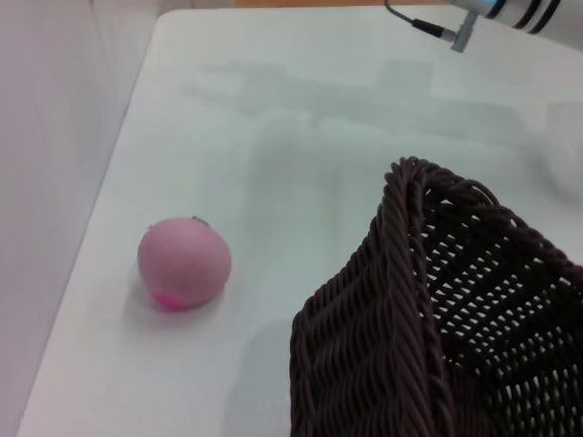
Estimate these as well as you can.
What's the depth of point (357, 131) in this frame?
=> Approximately 61.8 cm.
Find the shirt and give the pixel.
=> Shirt not found.
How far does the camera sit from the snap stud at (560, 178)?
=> Not in this picture.
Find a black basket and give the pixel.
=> (445, 324)
